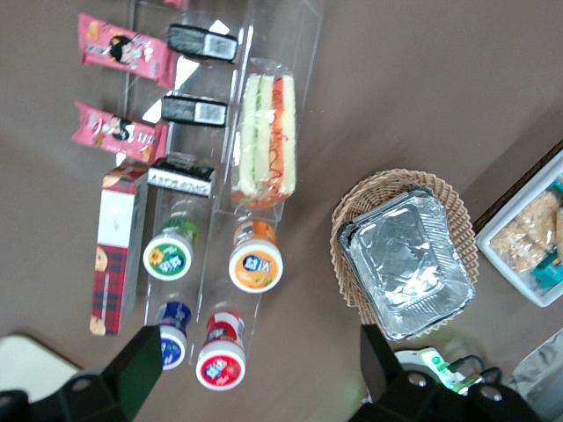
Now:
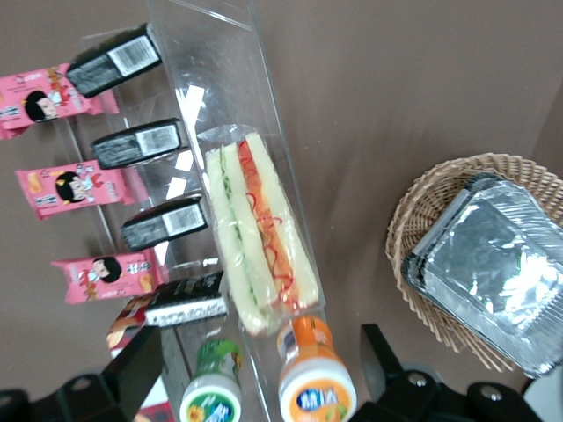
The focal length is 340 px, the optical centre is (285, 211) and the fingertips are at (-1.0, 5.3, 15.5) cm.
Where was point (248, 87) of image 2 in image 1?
[301, 43]
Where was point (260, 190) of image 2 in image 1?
[281, 114]
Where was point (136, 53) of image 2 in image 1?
out of view
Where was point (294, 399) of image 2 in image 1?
[241, 258]
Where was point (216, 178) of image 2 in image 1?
[252, 93]
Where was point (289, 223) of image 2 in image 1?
[292, 143]
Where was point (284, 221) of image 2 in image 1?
[289, 139]
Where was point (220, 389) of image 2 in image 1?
[181, 245]
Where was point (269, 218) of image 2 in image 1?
[280, 133]
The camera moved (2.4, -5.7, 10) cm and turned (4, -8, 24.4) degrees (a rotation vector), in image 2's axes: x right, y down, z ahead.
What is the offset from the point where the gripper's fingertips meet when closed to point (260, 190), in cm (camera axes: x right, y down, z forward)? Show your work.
Match in image 1: (281, 114)
Lens distortion: small
Corrected for the turn = (281, 114) rotated by (-4, 8, -24.4) degrees = (293, 139)
Shift in y = 139 - 190 = -51 px
Pixels from centre = 139 - 211 = -72 px
Depth = (focal length × move down - pixels from centre × move ahead) / shift = (340 × (-5.7) - (-72) × 10) / (-51) = (-1938 - (-720)) / (-51) = -1218 / (-51) = 23.9 cm
Right of the camera = (x - centre x) × depth / focal length = (260 - 285) × 23.9 / 340 = -1.8 cm
Down from the camera = (y - centre y) × depth / focal length = (190 - 211) × 23.9 / 340 = -1.5 cm
From the fingertips = (right, down, depth) - fingertips = (-1.8, -1.5, 23.9) - (-1.0, 5.3, 15.5) = (-0.8, -6.8, 8.4) cm
If I closed now, would that point be between the fingertips? no
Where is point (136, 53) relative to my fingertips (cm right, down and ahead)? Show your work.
Match in image 1: out of view, so can't triangulate
Estimated depth ≈ 26.6 cm
Right of the camera ≈ -11.8 cm
Down from the camera ≈ -12.6 cm
From the fingertips = (right, down, depth) - fingertips = (-11.8, -12.6, 26.6) - (-1.0, 5.3, 15.5) = (-10.8, -17.9, 11.1) cm
If I closed now, would that point be between the fingertips? no
